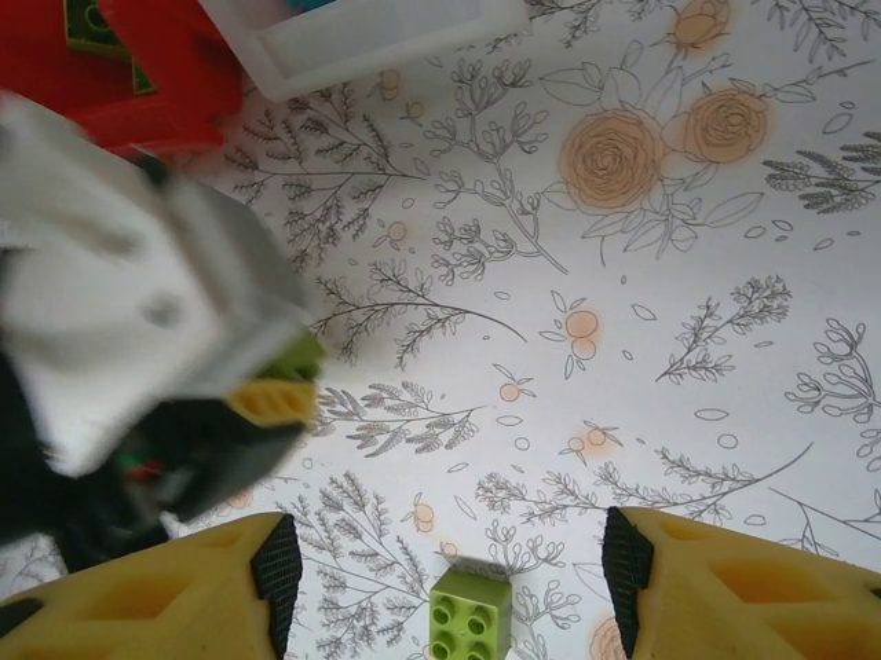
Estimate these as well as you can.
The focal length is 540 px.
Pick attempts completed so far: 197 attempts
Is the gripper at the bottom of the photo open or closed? It is open
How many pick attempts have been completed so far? A total of 197 attempts have been completed so far.
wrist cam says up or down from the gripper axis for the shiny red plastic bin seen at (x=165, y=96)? up
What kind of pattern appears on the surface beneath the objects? A floral and botanical pattern
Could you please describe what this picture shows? A pair of yellow gripper fingers with black tips is positioned above a patterned surface holding a green toy block, with red and white containers at the top and a blurry white and black device on the left.
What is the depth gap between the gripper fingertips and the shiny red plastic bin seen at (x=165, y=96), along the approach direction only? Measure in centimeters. 19.0
